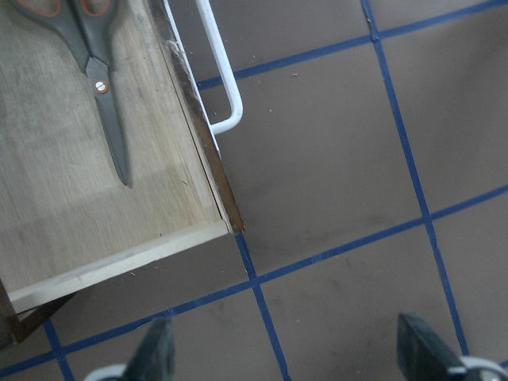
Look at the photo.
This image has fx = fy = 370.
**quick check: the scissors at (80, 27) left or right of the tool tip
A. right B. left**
B

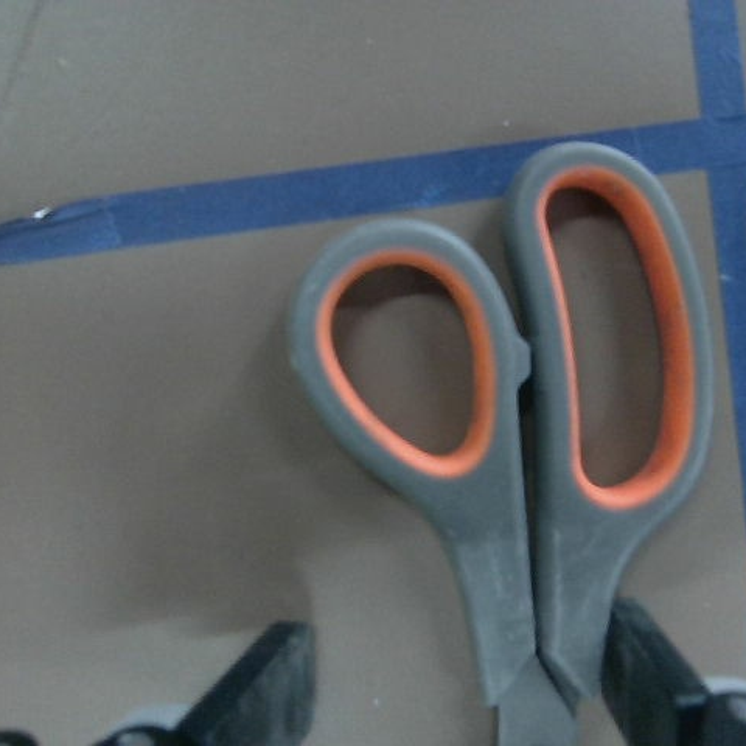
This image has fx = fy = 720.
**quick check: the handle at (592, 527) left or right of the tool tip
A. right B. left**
A

